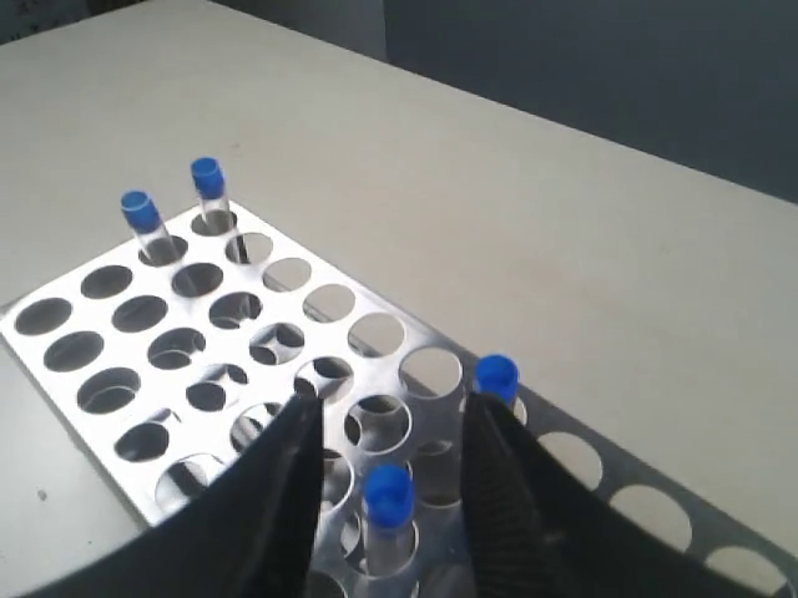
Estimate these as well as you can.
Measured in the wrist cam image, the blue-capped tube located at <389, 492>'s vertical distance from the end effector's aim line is two centimetres down.
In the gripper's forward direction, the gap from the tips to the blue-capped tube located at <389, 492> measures one centimetre.
